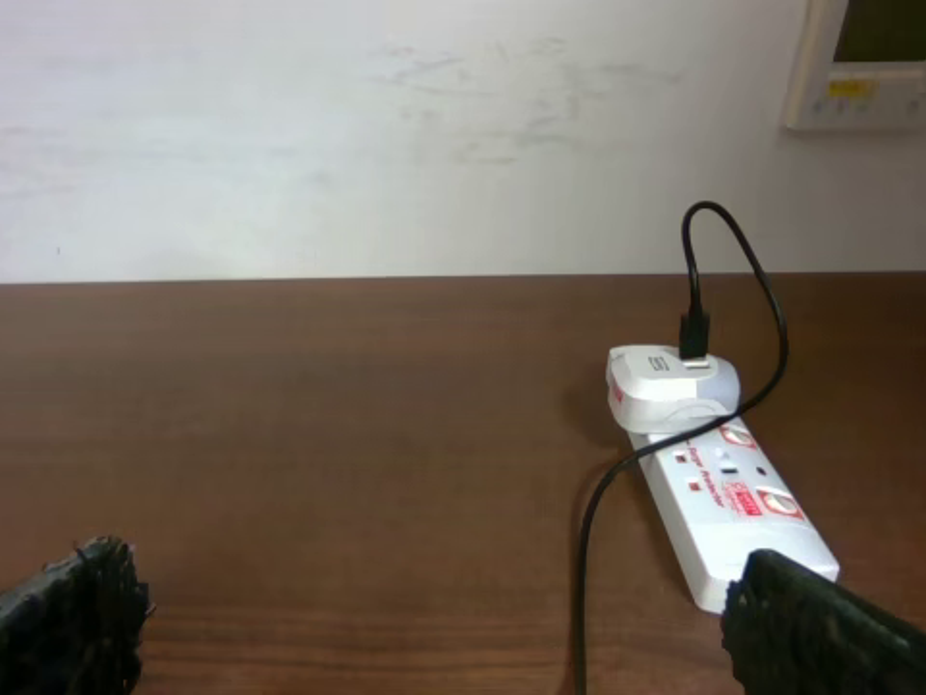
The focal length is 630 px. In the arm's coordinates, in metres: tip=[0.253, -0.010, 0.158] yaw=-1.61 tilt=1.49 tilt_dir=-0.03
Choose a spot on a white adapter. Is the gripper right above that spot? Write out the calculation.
White adapter: pixel (728, 504)
Going straight down, the gripper lands: below the image
Error right in the image ≈ 0.137 m
Error up in the image ≈ 0.167 m
Image right, in the arm's axes = (cos(yaw), sin(yaw)) = (cos(-1.61), sin(-1.61)) = (-0.039, -0.999)
Image up, in the arm's axes = (-sin(yaw), cos(yaw)) = (0.999, -0.039)
Move = error right · image right + error up · image up = 0.137 · (-0.039, -0.999) + 0.167 · (0.999, -0.039) = (0.161, -0.143) m
Goal = tip + move = (0.253, -0.010) + (0.161, -0.143) = (0.414, -0.153) m
Distance to move = √(0.161² + (-0.143)²) = 0.215 m
Lined up (within 0.02 m)? 0.215 ≥ 0.02, so no
